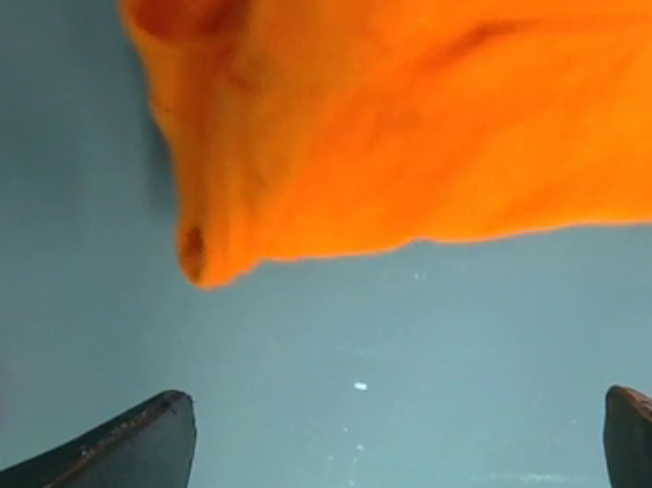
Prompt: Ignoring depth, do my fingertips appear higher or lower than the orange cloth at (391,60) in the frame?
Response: lower

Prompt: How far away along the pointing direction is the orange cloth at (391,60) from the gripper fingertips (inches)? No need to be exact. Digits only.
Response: 2

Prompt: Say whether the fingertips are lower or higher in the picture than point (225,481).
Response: higher

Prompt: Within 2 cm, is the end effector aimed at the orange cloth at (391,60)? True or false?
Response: false

